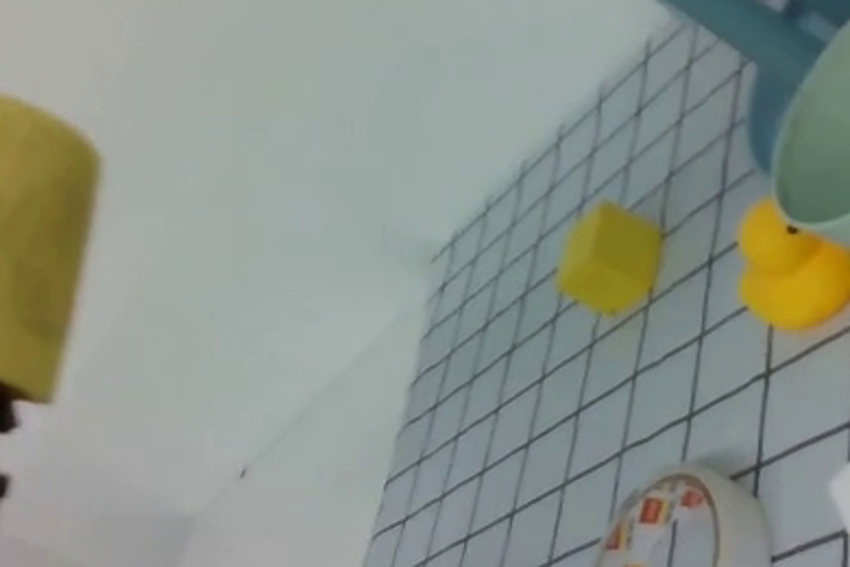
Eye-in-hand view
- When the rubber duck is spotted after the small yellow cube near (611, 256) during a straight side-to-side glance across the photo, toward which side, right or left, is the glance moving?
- right
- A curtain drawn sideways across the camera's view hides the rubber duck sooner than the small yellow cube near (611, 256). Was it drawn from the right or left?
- right
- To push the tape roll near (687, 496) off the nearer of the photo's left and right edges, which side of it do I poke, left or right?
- left
